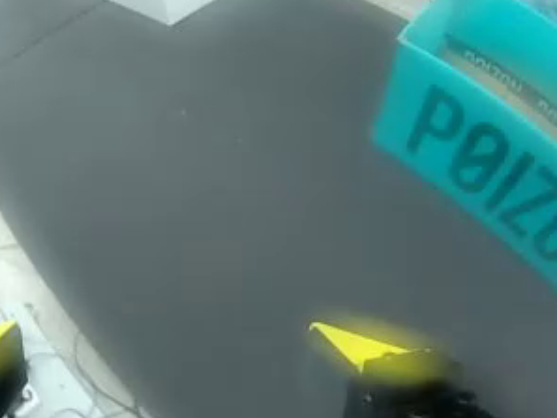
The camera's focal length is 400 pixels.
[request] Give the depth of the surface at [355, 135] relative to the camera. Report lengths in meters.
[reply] 0.500
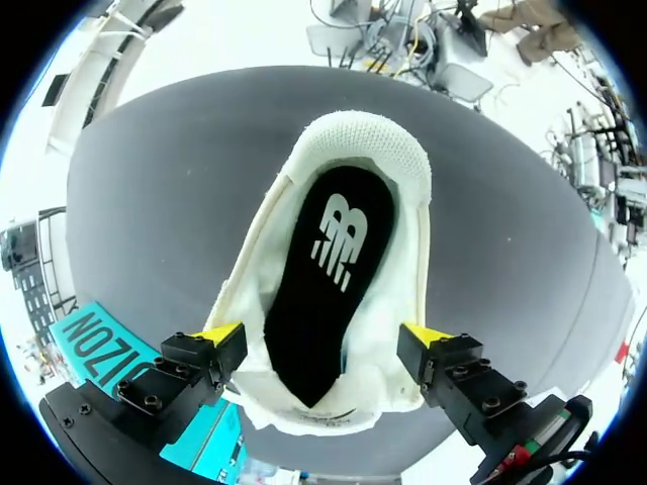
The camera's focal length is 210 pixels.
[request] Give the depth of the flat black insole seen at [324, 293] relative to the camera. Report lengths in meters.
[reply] 0.141
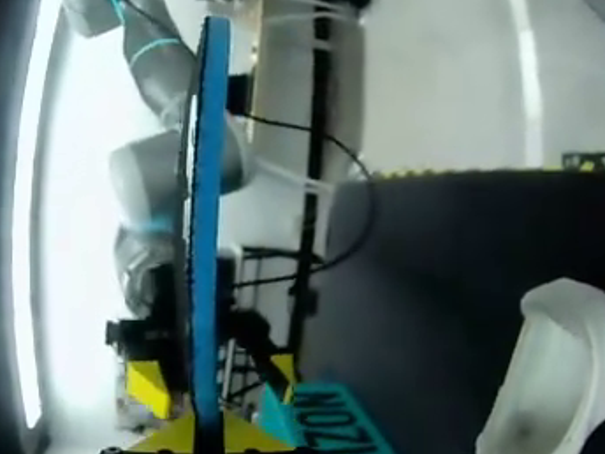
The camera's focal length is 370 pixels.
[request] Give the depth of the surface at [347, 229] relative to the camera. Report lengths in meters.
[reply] 0.782
